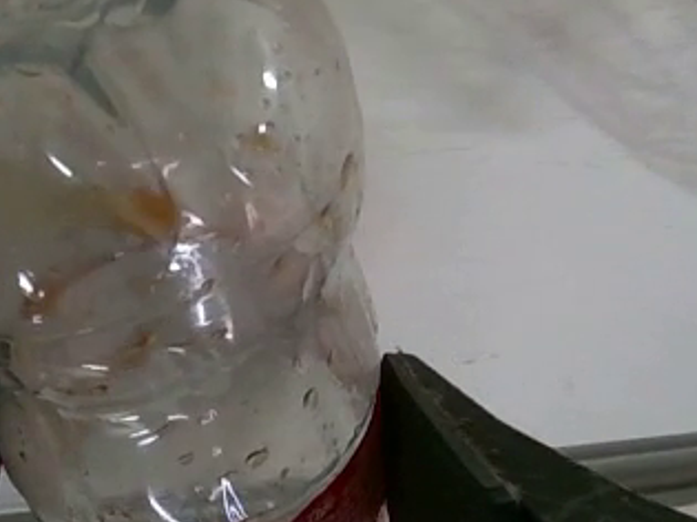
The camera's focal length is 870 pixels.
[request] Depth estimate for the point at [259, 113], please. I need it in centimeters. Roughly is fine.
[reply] The depth is 11 centimeters.
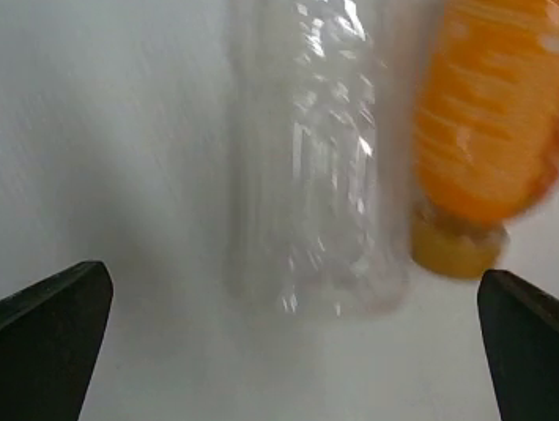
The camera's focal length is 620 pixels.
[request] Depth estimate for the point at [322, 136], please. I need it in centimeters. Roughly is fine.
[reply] The depth is 27 centimeters.
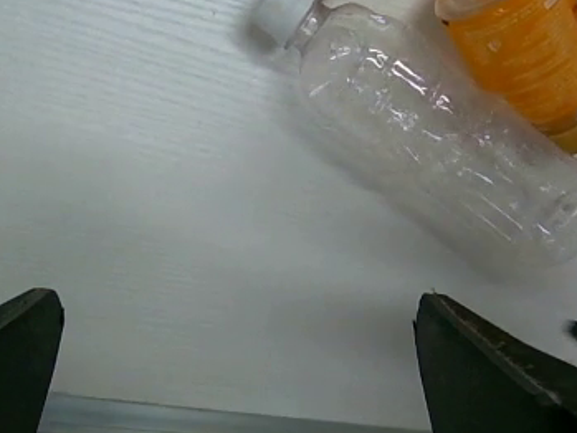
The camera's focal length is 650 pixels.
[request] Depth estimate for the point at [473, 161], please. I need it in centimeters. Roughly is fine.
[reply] The depth is 37 centimeters.
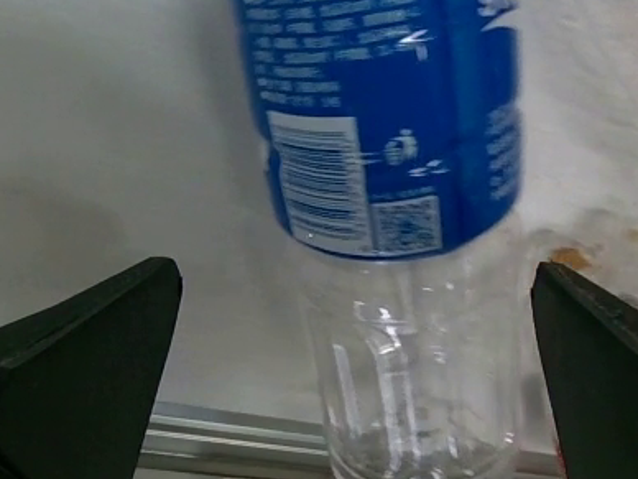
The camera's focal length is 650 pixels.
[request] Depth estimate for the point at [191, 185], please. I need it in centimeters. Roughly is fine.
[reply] The depth is 19 centimeters.
